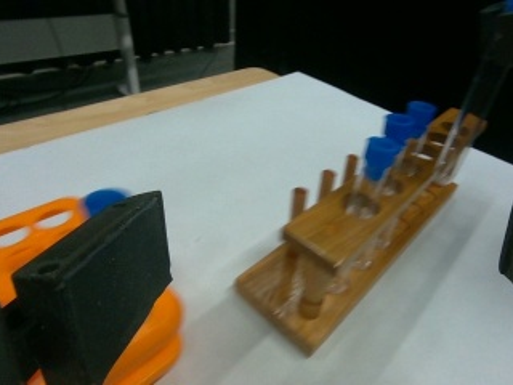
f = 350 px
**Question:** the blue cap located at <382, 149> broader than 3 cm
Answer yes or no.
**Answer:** No.

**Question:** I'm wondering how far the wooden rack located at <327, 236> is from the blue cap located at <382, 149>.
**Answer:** 5.1 cm.

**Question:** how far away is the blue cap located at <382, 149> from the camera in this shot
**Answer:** 17.4 cm.

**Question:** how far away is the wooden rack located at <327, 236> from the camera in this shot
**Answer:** 17.2 cm.

